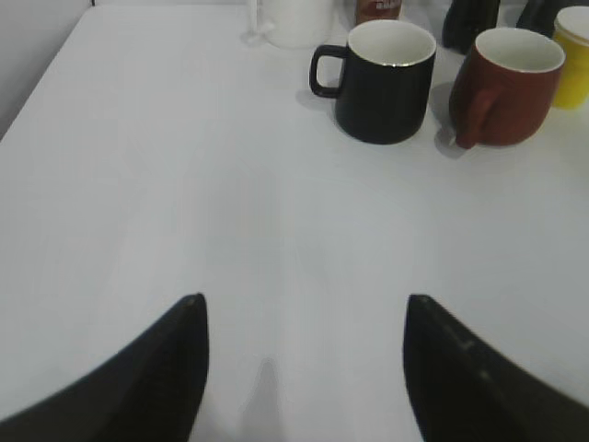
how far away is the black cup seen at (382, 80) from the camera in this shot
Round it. 40 centimetres
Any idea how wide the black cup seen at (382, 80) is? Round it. 12 centimetres
